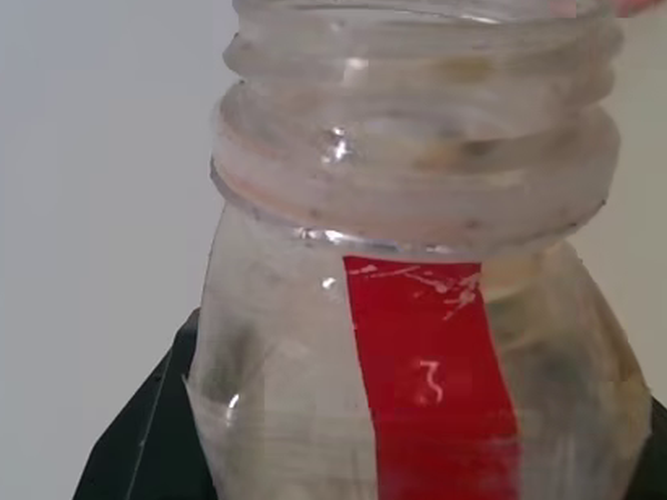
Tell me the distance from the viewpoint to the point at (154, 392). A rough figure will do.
The depth of the point at (154, 392) is 7cm.
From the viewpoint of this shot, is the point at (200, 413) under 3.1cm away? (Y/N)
N
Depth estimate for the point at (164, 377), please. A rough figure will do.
Seen from the camera, the point at (164, 377) lies at a depth of 7cm.
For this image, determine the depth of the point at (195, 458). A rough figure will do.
Looking through the camera, the point at (195, 458) is about 6cm away.
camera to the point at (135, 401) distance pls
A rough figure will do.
The z-distance from the camera to the point at (135, 401) is 7cm.
